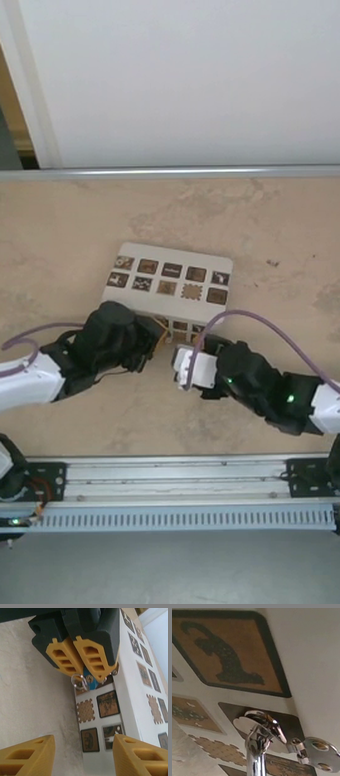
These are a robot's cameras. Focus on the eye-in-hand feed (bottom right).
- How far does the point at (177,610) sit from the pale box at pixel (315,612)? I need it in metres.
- approximately 0.033 m
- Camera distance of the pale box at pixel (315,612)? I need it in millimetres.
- approximately 53 mm
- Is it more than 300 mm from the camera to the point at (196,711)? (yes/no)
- no
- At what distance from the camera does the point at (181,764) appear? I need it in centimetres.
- approximately 18.7 cm
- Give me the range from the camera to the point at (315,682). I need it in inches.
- approximately 2.7 in
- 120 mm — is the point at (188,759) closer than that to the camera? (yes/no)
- no
